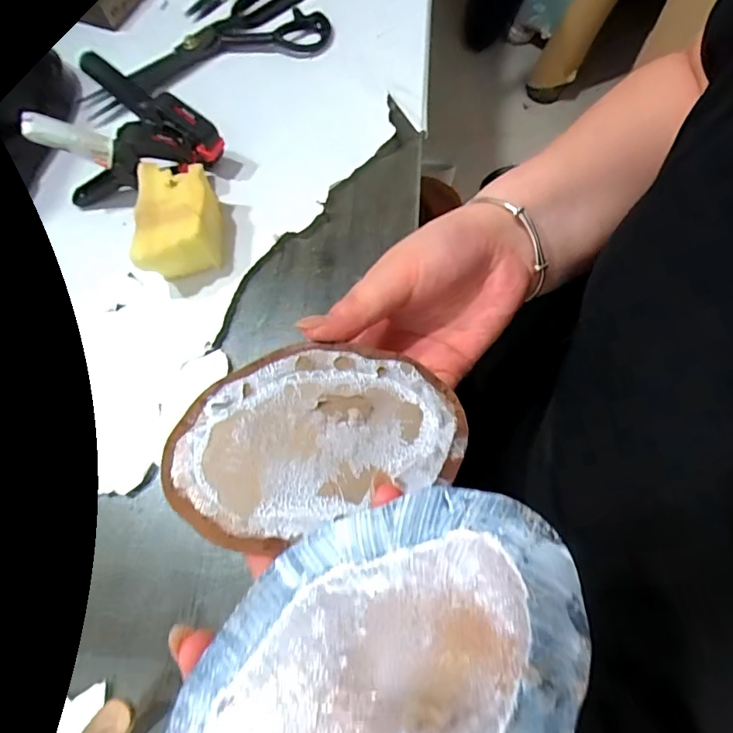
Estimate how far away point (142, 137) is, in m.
0.35
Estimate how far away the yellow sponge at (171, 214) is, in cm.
36.4
